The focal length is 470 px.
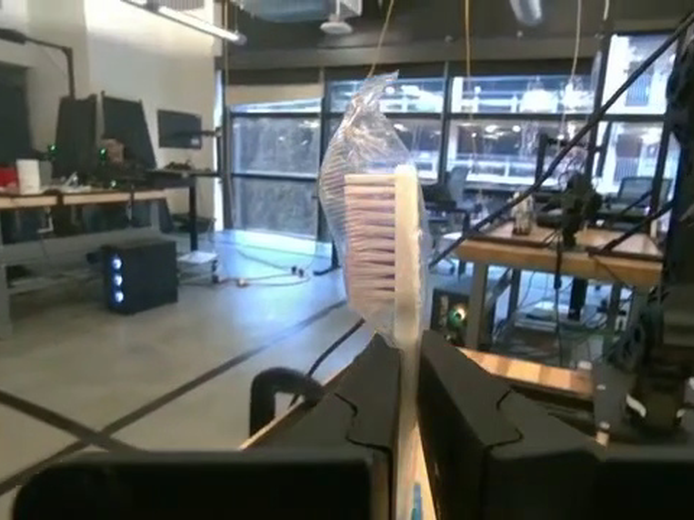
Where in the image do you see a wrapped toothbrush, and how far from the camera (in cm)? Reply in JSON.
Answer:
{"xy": [373, 244], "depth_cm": 10.4}

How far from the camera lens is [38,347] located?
2.798 metres

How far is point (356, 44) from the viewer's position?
479.7 cm

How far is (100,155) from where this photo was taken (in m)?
3.520

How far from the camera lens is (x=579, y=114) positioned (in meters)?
3.991

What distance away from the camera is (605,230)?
6.822 ft

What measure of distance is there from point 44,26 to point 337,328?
3.410 meters

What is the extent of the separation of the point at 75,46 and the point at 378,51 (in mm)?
2712

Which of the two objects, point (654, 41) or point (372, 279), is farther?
point (654, 41)

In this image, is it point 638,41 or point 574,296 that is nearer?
point 574,296

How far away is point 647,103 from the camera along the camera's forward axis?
3611 mm

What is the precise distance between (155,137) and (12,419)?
270.1 cm

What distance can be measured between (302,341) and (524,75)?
311.2 cm

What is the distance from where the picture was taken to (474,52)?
4302mm

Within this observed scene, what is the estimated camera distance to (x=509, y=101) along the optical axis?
13.974 feet

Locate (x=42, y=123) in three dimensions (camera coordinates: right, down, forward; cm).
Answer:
(-234.4, -105.4, 368.6)

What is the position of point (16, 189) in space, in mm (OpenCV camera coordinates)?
(-2005, -426, 2907)

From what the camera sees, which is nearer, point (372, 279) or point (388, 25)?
point (372, 279)
